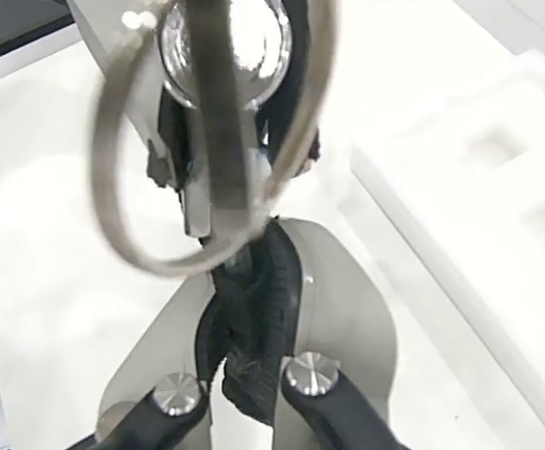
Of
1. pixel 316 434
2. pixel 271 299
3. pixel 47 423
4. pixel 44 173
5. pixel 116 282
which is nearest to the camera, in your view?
pixel 316 434

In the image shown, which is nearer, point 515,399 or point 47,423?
point 515,399

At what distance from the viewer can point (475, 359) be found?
38.0 cm

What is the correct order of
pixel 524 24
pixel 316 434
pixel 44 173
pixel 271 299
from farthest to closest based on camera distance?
pixel 524 24
pixel 44 173
pixel 271 299
pixel 316 434

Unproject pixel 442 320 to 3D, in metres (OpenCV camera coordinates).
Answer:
(0.136, 0.079, 0.399)

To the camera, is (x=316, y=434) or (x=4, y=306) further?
(x=4, y=306)

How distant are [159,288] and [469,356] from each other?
0.896ft

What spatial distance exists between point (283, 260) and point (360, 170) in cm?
37.0

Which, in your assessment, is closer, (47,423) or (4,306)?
(47,423)

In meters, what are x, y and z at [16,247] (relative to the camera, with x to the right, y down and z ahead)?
(-0.265, 0.024, 0.493)

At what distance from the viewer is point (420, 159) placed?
44.6 cm

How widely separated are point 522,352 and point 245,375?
0.299 m

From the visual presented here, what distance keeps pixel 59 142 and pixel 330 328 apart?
0.536 metres

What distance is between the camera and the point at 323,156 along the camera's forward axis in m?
0.497

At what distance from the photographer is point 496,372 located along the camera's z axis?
37.3 cm

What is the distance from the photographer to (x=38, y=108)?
1.935 feet

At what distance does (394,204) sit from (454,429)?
0.613 feet

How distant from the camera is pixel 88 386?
0.409 meters

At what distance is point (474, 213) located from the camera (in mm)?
412

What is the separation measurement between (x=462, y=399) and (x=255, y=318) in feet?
1.038

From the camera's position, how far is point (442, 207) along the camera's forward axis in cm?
41.8

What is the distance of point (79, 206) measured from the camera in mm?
507

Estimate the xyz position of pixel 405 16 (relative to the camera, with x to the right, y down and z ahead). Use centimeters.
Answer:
(14.8, -23.5, 57.3)
